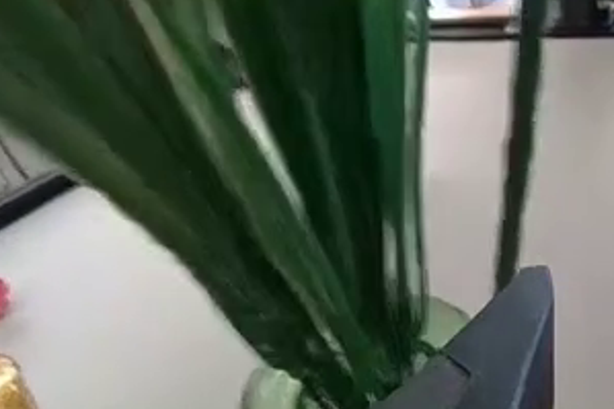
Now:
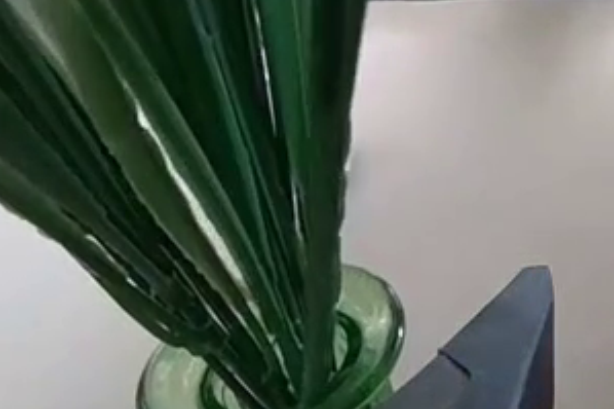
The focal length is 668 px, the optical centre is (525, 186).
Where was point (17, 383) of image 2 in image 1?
[105, 396]
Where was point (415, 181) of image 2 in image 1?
[477, 217]
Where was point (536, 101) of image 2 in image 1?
[595, 141]
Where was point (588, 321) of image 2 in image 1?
out of view
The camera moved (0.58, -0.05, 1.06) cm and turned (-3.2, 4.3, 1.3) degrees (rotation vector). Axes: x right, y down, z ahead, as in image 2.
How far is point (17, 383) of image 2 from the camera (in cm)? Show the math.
In image 1: (105, 396)
Lens distortion: too large to triangulate
Depth ≈ 30.8 cm
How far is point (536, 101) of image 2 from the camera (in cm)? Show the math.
In image 1: (595, 141)
Lens distortion: small
With the camera's turn undone = (595, 141) rotated by (3.2, -4.3, -1.3) degrees = (543, 103)
Parallax in x = 543 − 536 = 7 px, too small to triangulate
Depth ≈ 50.9 cm
